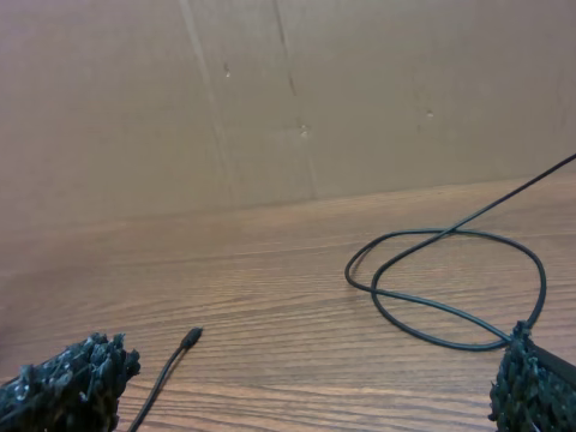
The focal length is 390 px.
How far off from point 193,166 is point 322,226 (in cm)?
27.0

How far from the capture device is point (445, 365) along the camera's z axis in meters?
0.296

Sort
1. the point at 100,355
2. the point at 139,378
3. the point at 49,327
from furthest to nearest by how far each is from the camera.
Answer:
1. the point at 49,327
2. the point at 139,378
3. the point at 100,355

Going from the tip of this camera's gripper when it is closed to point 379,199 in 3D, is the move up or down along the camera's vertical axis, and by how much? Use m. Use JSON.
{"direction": "up", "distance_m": 0.059}

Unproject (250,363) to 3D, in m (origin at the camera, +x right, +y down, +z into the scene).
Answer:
(-0.033, 0.132, 0.353)

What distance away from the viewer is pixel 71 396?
0.255 ft

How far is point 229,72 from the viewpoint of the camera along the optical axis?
0.601m

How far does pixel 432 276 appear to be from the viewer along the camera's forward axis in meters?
0.396

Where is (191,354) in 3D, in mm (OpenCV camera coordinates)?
(-93, 134, 383)

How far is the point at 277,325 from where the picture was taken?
15.33 inches

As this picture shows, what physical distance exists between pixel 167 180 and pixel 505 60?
0.569 m

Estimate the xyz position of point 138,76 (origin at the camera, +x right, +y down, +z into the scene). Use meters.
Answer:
(-0.240, -0.226, 0.644)

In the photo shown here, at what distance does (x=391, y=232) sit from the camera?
0.496m

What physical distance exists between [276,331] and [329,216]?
0.241 meters

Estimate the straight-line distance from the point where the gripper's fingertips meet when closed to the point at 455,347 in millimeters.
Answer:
260

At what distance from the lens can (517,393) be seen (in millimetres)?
84

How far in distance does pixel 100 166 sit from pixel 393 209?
0.541 meters

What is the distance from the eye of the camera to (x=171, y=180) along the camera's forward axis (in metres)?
0.716

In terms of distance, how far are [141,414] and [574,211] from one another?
49.9cm

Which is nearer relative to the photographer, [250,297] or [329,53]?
[250,297]

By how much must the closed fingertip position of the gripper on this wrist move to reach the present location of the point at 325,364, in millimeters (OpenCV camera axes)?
(26, 91, 234)

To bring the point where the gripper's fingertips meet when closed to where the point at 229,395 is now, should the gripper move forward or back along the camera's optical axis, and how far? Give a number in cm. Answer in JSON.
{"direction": "forward", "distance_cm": 23.1}

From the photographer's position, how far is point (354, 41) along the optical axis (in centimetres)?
53.2

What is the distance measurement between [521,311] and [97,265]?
1.888 ft

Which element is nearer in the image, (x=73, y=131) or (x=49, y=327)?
(x=49, y=327)

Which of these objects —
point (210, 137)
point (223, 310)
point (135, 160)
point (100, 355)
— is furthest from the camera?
point (135, 160)
